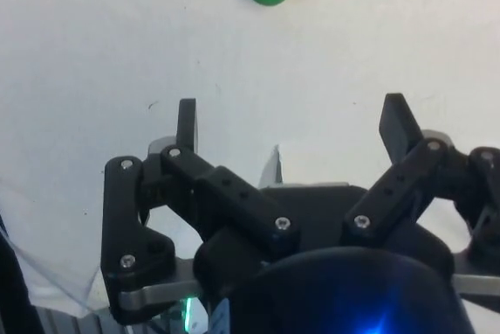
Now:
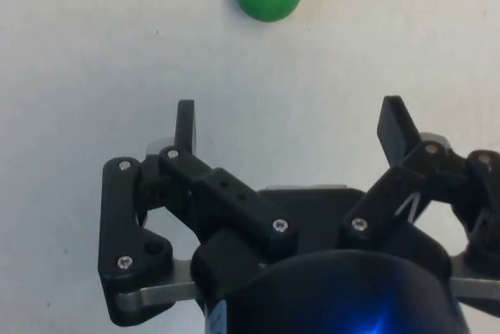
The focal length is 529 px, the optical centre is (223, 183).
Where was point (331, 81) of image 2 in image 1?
[312, 48]
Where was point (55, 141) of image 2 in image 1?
[100, 86]
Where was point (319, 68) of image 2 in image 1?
[304, 38]
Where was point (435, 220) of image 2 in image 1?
[385, 154]
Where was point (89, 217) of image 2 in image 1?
[122, 146]
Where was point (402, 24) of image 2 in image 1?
[364, 9]
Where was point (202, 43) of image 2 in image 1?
[217, 16]
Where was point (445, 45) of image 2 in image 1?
[395, 25]
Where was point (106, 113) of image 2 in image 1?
[142, 66]
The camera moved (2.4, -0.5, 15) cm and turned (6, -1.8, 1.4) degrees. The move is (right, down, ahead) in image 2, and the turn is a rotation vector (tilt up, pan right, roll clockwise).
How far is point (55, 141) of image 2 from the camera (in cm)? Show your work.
In image 1: (100, 86)
Lens distortion: small
With the camera's turn undone = (100, 86) rotated by (-6, 1.8, -1.4) degrees = (117, 146)
Disparity in x = 117 − 55 = 62 px
Pixels from centre = 117 − 223 = -106 px
Depth = (focal length × move right − pixels from centre × move ahead) / disparity = (529 × 2.4 − (-106) × 15) / 62 = (1269.6 − (-1590)) / 62 = 2859.6 / 62 = 46.1 cm
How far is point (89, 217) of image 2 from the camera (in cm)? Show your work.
In image 1: (122, 146)
Lens distortion: small
With the camera's turn undone = (122, 146) rotated by (-6, 1.8, -1.4) degrees = (139, 204)
Disparity in x = 139 − 89 = 50 px
Pixels from centre = 139 − 223 = -84 px
Depth = (focal length × move right − pixels from centre × move ahead) / disparity = (529 × 2.4 − (-84) × 15) / 50 = (1269.6 − (-1260)) / 50 = 2529.6 / 50 = 50.6 cm
